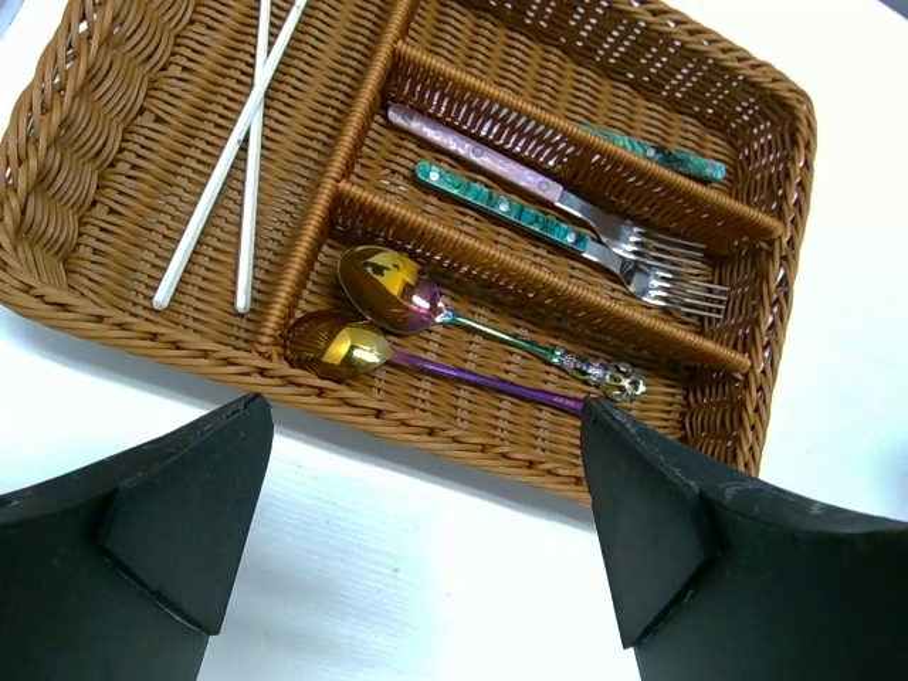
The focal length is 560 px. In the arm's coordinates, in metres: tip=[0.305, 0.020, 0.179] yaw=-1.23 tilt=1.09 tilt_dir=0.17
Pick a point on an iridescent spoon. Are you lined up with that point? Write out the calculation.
Iridescent spoon: pixel (386, 284)
Going straight down, the gripper lands at: (358, 424)
Gap right in the picture ~ 0.016 m
Gap up in the picture ~ 0.071 m
Picture right, in the arm's axes = (cos(yaw), sin(yaw)) = (cos(-1.23), sin(-1.23)) = (0.334, -0.942)
Picture up, in the arm's axes = (-sin(yaw), cos(yaw)) = (0.942, 0.334)
Move = gap right * picture right + gap up * picture up = 0.016 * (0.334, -0.942) + 0.071 * (0.942, 0.334) = (0.072, 0.009) m
Target = tip + move = (0.305, 0.020) + (0.072, 0.009) = (0.377, 0.029) m
Length of the move = sqrt(0.072**2 + 0.009**2) = 0.073 m
Lined up (within 0.02 m)? 0.073 >= 0.02, so no
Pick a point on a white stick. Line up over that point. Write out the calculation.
White stick: pixel (185, 248)
Going straight down, the gripper lands at: (358, 424)
Gap right in the picture ~ -0.085 m
Gap up in the picture ~ 0.090 m
Picture right, in the arm's axes = (cos(yaw), sin(yaw)) = (cos(-1.23), sin(-1.23)) = (0.334, -0.942)
Picture up, in the arm's axes = (-sin(yaw), cos(yaw)) = (0.942, 0.334)
Move = gap right * picture right + gap up * picture up = -0.085 * (0.334, -0.942) + 0.090 * (0.942, 0.334) = (0.056, 0.110) m
Target = tip + move = (0.305, 0.020) + (0.056, 0.110) = (0.361, 0.130) m
Length of the move = sqrt(0.056**2 + 0.110**2) = 0.123 m
Lined up to begin with (within 0.02 m)? 0.123 >= 0.02, so no
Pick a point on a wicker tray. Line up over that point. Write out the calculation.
Wicker tray: pixel (124, 117)
Going straight down, the gripper lands at: (358, 424)
Gap right in the picture ~ -0.118 m
Gap up in the picture ~ 0.155 m
Picture right, in the arm's axes = (cos(yaw), sin(yaw)) = (cos(-1.23), sin(-1.23)) = (0.334, -0.942)
Picture up, in the arm's axes = (-sin(yaw), cos(yaw)) = (0.942, 0.334)
Move = gap right * picture right + gap up * picture up = -0.118 * (0.334, -0.942) + 0.155 * (0.942, 0.334) = (0.107, 0.163) m
Target = tip + move = (0.305, 0.020) + (0.107, 0.163) = (0.412, 0.183) m
Length of the move = sqrt(0.107**2 + 0.163**2) = 0.195 m
Lined up to begin with (within 0.02 m)? 0.195 >= 0.02, so no
